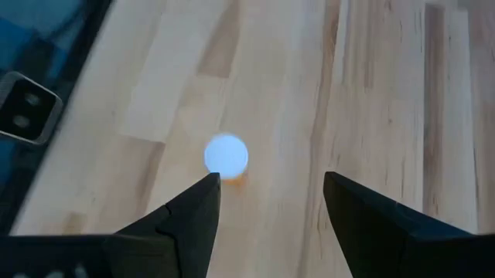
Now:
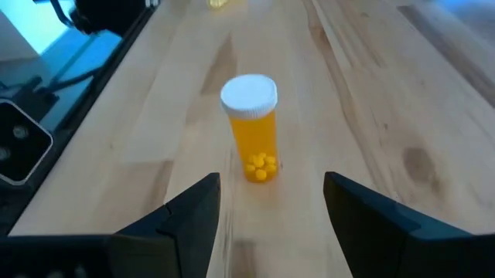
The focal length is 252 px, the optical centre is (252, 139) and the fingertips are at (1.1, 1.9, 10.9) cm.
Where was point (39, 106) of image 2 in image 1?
[40, 61]
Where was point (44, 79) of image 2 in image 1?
[40, 29]
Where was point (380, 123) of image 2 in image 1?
[336, 154]
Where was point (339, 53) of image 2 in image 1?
[339, 61]
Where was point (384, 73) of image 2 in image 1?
[366, 98]
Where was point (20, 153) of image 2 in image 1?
[34, 117]
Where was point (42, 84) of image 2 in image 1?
[39, 35]
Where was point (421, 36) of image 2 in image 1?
[422, 61]
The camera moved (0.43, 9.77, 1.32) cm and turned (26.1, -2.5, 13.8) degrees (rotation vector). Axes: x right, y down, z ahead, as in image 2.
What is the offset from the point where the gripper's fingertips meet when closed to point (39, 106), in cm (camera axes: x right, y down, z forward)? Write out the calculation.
In image 1: (40, 61)
Lens distortion: small
Without the rotation = (40, 61) rotated by (-26.1, 2.5, -13.8) degrees = (58, 228)
Shift in y = 228 - 106 = 122 px
Pixels from centre = 228 - 139 = 89 px
Depth = (focal length · move down - pixels from centre · move ahead) / shift = (252 · 9.77 - 89 · 1.32) / 122 = (2462.04 - 117.48) / 122 = 2344.56 / 122 = 19.2 cm
Right of the camera ≈ -16.5 cm
Down from the camera ≈ -2.6 cm
Offset = (right, down, depth) - fingertips = (-16.5, -2.6, 19.2) - (1.1, 1.9, 10.9) = (-17.6, -4.5, 8.3) cm
Would the fingertips close on that exact spot? no
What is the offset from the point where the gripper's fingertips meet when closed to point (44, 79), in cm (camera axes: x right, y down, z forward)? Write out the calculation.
In image 1: (40, 29)
Lens distortion: small
Without the rotation = (40, 29) rotated by (-26.1, 2.5, -13.8) degrees = (61, 198)
Shift in y = 198 - 79 = 119 px
Pixels from centre = 198 - 139 = 59 px
Depth = (focal length · move down - pixels from centre · move ahead) / shift = (252 · 9.77 - 59 · 1.32) / 119 = (2462.04 - 77.88) / 119 = 2384.16 / 119 = 20.0 cm
Right of the camera ≈ -16.8 cm
Down from the camera ≈ -4.9 cm
Offset = (right, down, depth) - fingertips = (-16.8, -4.9, 20.0) - (1.1, 1.9, 10.9) = (-17.9, -6.8, 9.1) cm
Would the fingertips close on that exact spot? no
